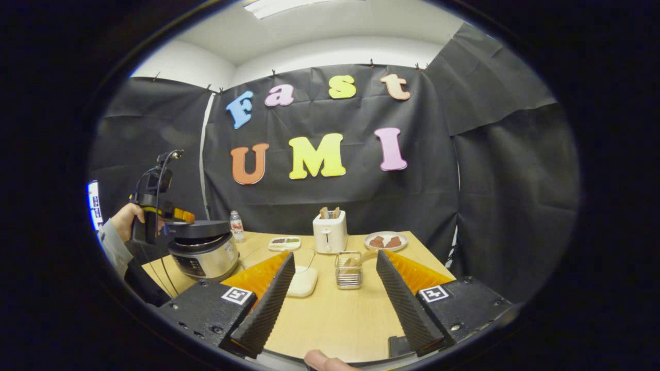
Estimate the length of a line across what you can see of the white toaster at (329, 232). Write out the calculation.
True size ≈ 13.1 cm
Edges: (313, 234), (346, 231)
Size in the image = √((346 − 313)² + (234 − 231)²) = 33 px
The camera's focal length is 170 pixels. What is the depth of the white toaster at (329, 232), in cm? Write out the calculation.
Distance = focal length × true size ÷ size in the image = 170 × 13.1 ÷ 33 = 67.5 cm
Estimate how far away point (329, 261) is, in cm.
56.7
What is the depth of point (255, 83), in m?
0.939
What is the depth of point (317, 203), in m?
0.987
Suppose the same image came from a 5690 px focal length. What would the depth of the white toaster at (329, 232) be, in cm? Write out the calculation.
Distance = focal length × true size ÷ size in the image = 5690 × 13.1 ÷ 33 = 2258.8 cm
